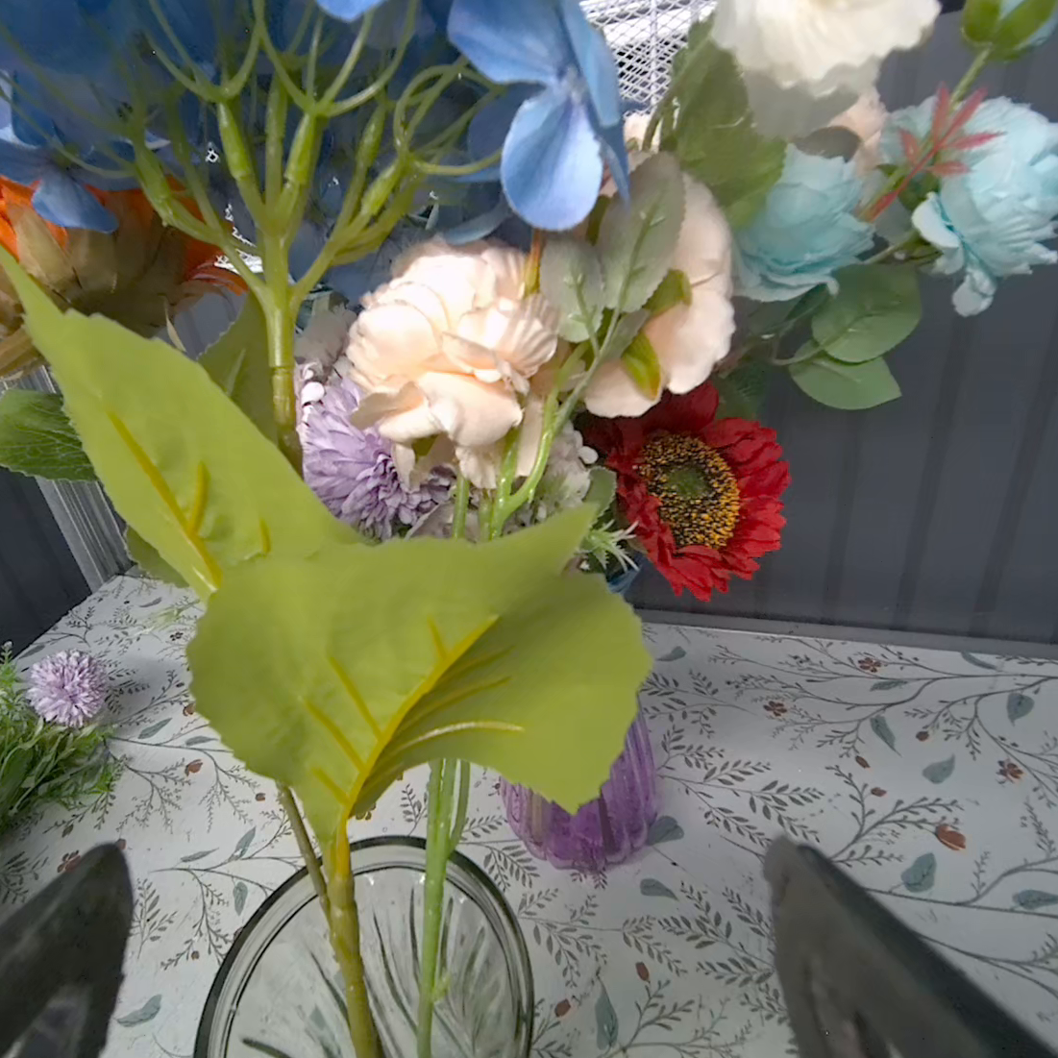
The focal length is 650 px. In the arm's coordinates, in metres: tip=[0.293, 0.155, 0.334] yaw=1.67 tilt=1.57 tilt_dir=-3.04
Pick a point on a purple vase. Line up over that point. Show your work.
Purple vase: pixel (587, 841)
Spot straight below the gripper: below the picture
Offset right in the picture ~ 0.045 m
Offset up in the picture ~ 0.216 m
Picture right, in the arm's axes = (cos(yaw), sin(yaw)) = (cos(1.67), sin(1.67)) = (-0.099, 0.995)
Picture up, in the arm's axes = (-sin(yaw), cos(yaw)) = (-0.995, -0.099)
Move = offset right * picture right + offset up * picture up = 0.045 * (-0.099, 0.995) + 0.216 * (-0.995, -0.099) = (-0.219, 0.023) m
Target = tip + move = (0.293, 0.155) + (-0.219, 0.023) = (0.074, 0.178) m
Distance to move = sqrt((-0.219)**2 + 0.023**2) = 0.220 m
Lined up before the move (within 0.02 m)? 0.220 >= 0.02, so no
